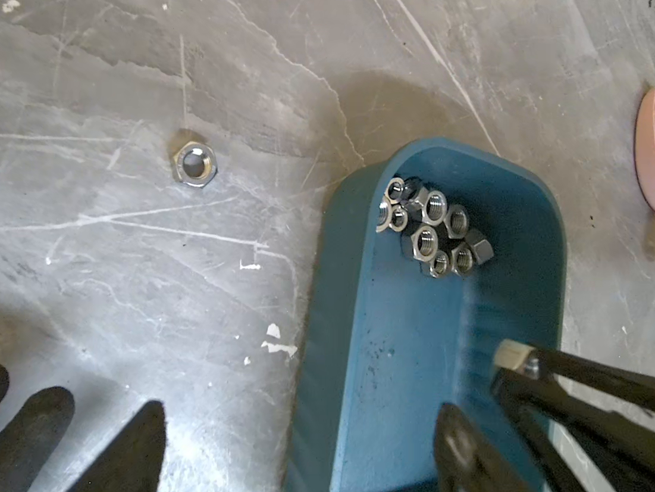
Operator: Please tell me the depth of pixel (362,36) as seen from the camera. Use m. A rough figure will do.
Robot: Estimated at 0.26 m.
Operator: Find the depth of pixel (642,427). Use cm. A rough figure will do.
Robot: Estimated at 17 cm.
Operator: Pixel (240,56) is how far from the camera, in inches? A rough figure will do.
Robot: It's 9 in away.
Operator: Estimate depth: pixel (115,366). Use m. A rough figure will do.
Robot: Its depth is about 0.19 m.
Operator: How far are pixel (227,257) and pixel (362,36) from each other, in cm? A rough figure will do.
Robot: About 17 cm.
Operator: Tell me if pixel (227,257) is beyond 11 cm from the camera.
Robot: Yes
